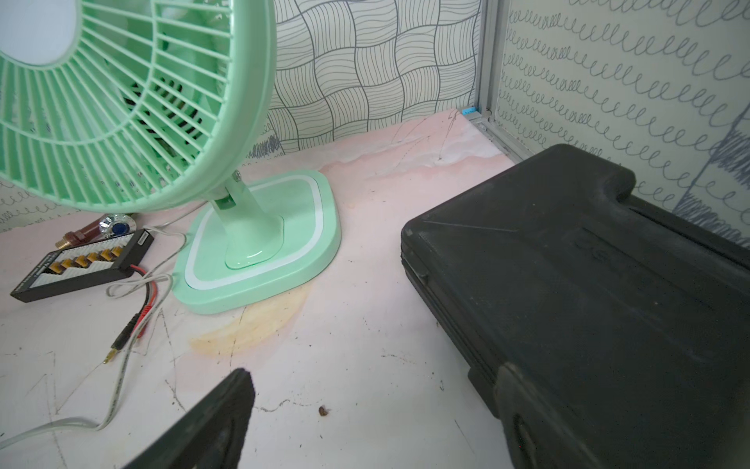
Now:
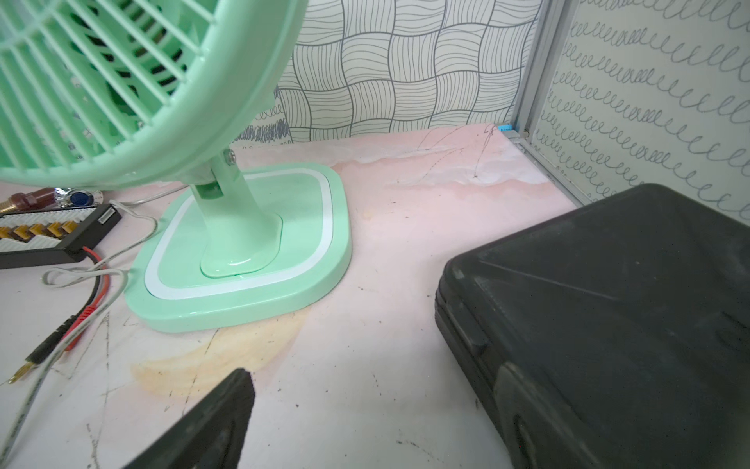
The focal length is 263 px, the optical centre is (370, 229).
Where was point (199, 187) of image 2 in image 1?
[217, 201]
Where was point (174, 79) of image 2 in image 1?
[201, 134]
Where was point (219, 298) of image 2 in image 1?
[243, 282]
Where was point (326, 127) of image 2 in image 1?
[311, 135]
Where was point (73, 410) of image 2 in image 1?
[153, 373]
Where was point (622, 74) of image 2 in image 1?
[550, 52]
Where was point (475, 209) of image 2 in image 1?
[440, 186]
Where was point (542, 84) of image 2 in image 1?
[494, 67]
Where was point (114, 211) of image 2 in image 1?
[148, 234]
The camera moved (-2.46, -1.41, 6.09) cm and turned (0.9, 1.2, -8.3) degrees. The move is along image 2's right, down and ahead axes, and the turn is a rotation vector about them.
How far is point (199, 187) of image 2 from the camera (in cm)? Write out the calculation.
In image 1: (217, 201)
Lens distortion: small
Without the rotation = (217, 201) rotated by (-0.9, -1.2, 8.3) degrees = (215, 182)
Disparity in x = 215 - 199 = 16 px
Pixels from centre = 215 - 370 = -155 px
Depth = (focal length * move right - pixels from centre * move ahead) / disparity = (263 * (-2.46) - (-155) * 6.09) / 16 = (-646.98 - (-943.95)) / 16 = 296.97 / 16 = 18.6 cm
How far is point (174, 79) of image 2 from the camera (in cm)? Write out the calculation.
In image 1: (201, 134)
Lens distortion: small, but non-square pixels can throw off triangulation
Depth by eye: about 8.6 cm
